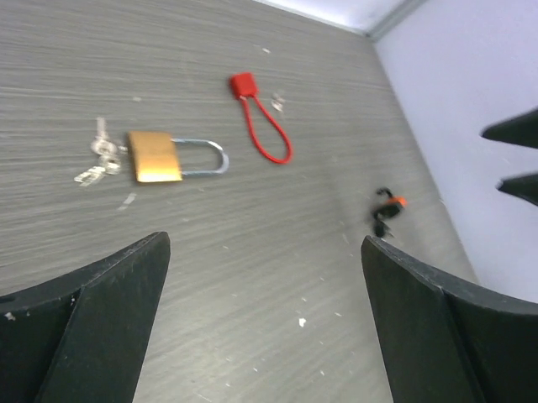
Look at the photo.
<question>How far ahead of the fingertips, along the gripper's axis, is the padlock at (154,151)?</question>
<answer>About 17.3 cm.</answer>
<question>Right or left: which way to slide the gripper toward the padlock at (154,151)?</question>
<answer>Hmm, left.</answer>
